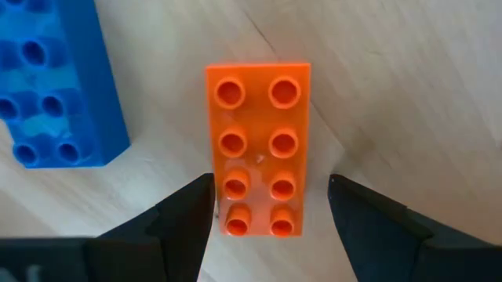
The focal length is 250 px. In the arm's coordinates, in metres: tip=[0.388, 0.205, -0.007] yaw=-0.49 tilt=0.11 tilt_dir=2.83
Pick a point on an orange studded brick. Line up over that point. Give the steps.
Orange studded brick: pixel (256, 149)
Going straight down, the gripper lands at: (274, 182)
Offset right in the picture: about -0.007 m
Offset up in the picture: about 0.021 m
Picture right, in the arm's axes = (cos(yaw), sin(yaw)) = (cos(-0.49), sin(-0.49)) = (0.882, -0.471)
Picture up, in the arm's axes = (-sin(yaw), cos(yaw)) = (0.471, 0.882)
Move = offset right * picture right + offset up * picture up = -0.007 * (0.882, -0.471) + 0.021 * (0.471, 0.882) = (0.004, 0.022) m
Goal = tip + move = (0.388, 0.205) + (0.004, 0.022) = (0.392, 0.227) m
Distance to move = sqrt(0.004^2 + 0.022^2) = 0.022 m
Lined up already (within 0.02 m)? 0.022 >= 0.02, so no
